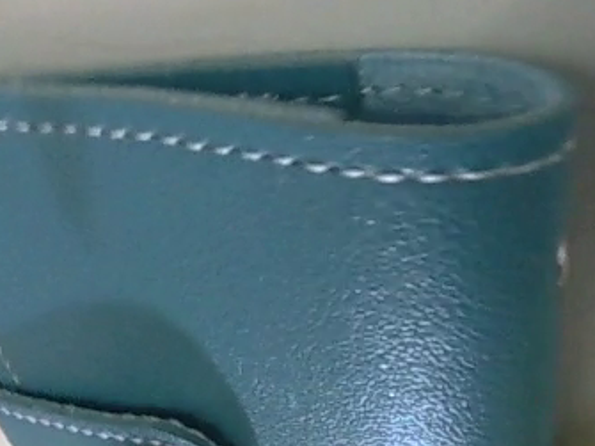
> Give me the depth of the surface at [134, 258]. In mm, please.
The camera is 69 mm from the surface at [134, 258].
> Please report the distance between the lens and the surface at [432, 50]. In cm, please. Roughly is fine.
Close to 6 cm.
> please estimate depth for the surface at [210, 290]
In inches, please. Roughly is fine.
Somewhere near 3 in.
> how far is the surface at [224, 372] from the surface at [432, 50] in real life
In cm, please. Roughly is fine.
It comes to 4 cm.
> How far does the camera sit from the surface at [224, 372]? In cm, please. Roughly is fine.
The depth is 7 cm.
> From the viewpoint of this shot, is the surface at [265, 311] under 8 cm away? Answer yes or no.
Yes
